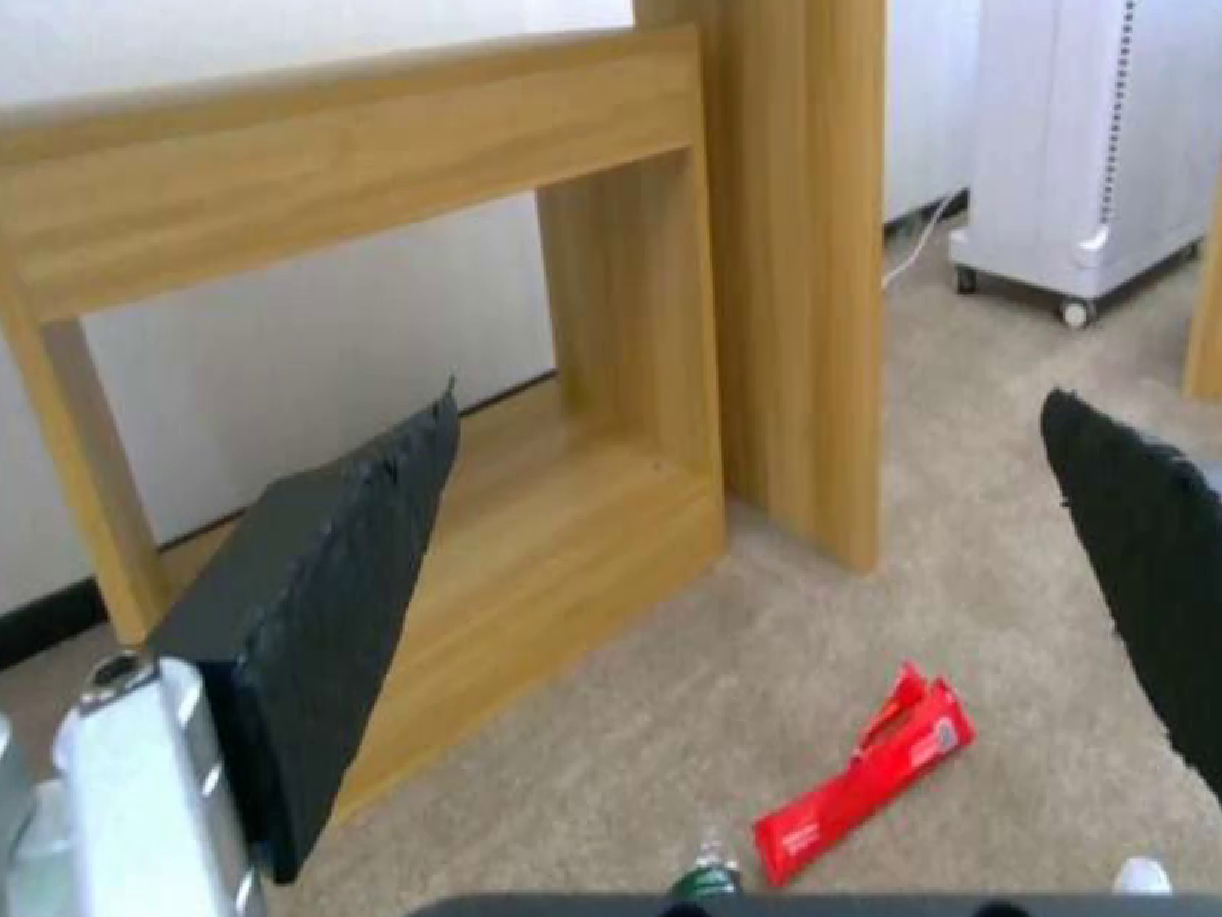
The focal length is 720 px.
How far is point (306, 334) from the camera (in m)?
1.01
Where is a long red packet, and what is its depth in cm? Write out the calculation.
Position in the image: (865, 781)
Edges: (755, 842), (953, 691)
Span in pixels = √((953 − 755)² + (842 − 691)²) = 249 px
Physical span ≈ 21.4 cm
Depth = focal length × physical span / span in pixels = 720 × 21.4 / 249 = 61.9 cm
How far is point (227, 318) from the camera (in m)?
0.94
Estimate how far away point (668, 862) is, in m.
0.60
